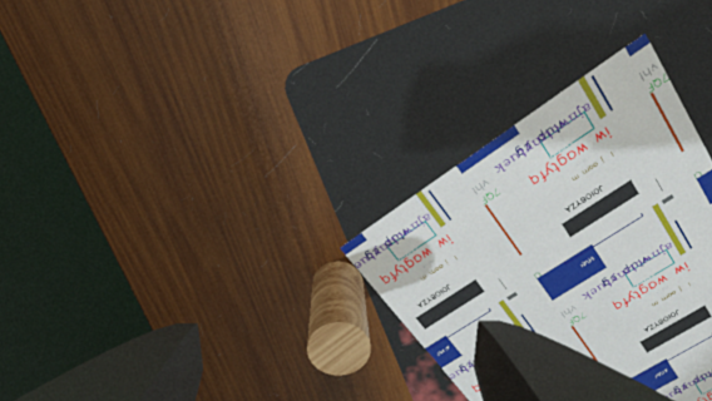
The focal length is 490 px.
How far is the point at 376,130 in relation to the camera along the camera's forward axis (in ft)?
0.932

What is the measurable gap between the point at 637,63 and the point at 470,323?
0.610 feet

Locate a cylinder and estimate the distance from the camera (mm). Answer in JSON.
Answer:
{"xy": [339, 320], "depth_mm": 249}

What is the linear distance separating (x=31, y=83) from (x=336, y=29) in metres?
0.173

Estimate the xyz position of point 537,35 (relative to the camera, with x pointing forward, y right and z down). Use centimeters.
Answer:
(27.0, 9.9, -9.0)

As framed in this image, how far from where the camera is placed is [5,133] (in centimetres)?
54.5

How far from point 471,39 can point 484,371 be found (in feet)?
0.600

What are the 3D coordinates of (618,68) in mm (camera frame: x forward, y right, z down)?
(278, 146, -74)

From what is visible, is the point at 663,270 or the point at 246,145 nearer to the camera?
the point at 246,145

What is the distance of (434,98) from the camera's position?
0.279 m

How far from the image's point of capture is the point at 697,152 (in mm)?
297

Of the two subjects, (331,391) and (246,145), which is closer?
(246,145)

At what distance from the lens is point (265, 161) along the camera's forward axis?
28.8 centimetres

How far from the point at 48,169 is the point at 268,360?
1.467 ft

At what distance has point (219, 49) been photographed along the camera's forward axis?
0.265m

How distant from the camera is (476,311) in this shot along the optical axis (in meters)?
0.328

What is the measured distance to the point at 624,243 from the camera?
31.5 cm
